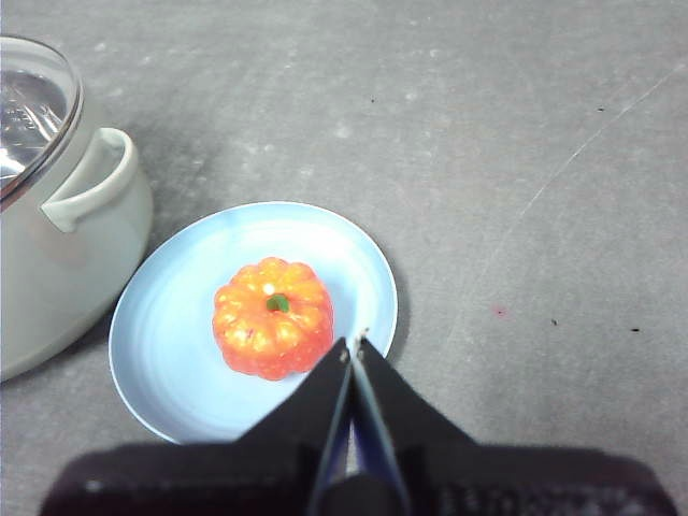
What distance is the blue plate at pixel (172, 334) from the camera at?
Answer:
~14.0 inches
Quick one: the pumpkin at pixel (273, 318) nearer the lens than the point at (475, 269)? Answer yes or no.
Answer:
yes
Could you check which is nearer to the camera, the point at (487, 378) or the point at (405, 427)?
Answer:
the point at (405, 427)
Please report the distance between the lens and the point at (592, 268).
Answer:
~14.5 inches
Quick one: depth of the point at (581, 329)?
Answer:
~13.4 inches
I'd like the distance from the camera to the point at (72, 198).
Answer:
~11.1 inches
